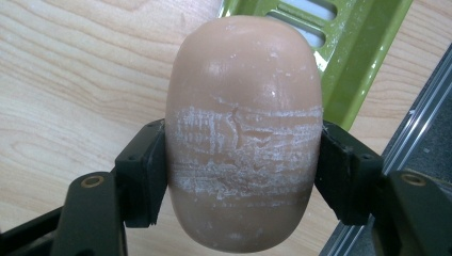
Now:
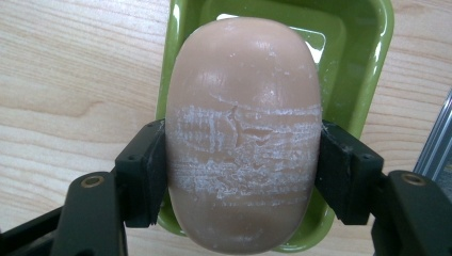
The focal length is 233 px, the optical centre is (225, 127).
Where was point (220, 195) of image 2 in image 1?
moved
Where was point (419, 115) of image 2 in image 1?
[422, 63]
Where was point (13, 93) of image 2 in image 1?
out of view
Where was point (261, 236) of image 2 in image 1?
moved
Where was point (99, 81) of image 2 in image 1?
out of view
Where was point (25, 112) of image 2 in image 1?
out of view
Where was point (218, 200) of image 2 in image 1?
moved
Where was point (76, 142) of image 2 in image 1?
[123, 35]
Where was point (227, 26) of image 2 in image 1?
moved
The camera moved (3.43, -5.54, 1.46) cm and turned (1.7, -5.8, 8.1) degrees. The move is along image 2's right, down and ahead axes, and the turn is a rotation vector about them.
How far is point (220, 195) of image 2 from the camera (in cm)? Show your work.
Same point in image 1: it moved, so can't triangulate
Depth by eye ≈ 7.4 cm
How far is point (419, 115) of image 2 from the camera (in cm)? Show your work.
Same point in image 1: (422, 63)
Lens distortion: small
Corrected for the turn = (422, 63) rotated by (-1.7, 5.8, -8.1) degrees = (452, 34)
Parallax in y = 34 - 115 = -81 px
Pixels from centre = 34 - 127 = -93 px
Depth = (focal length * move down - pixels from centre * move ahead) / parallax = (233 * (-5.54) - (-93) * 1.46) / (-81) = (-1290.82 - (-135.78)) / (-81) = -1155.04 / (-81) = 14.3 cm
